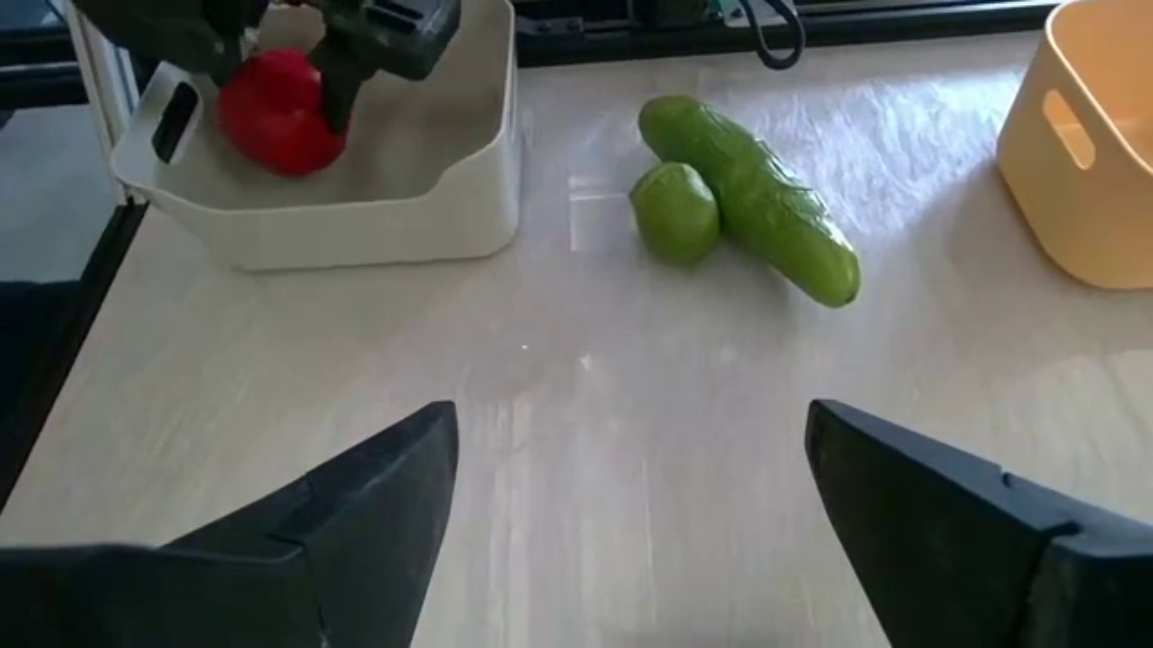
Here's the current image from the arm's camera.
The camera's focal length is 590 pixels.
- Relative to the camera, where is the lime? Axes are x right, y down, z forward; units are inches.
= [1.8, -2.3, 11.8]
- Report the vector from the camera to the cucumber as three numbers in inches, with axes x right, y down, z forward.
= [3.6, -2.4, 11.7]
